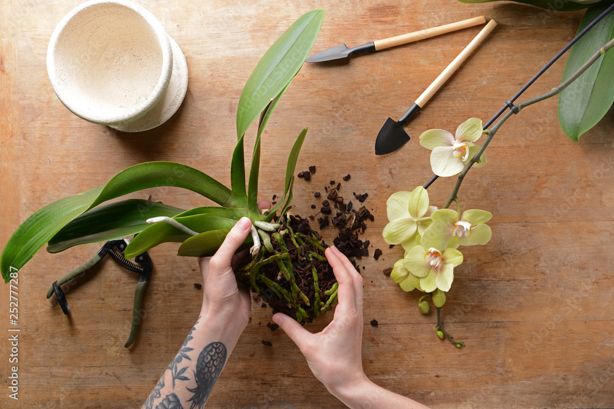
Tell me how long the garden trowel at (391,41) is, end to end. Probably 24cm.
farther from camera: the green orchid leaf at (164,179) or the pruning shears? The pruning shears, I'd say.
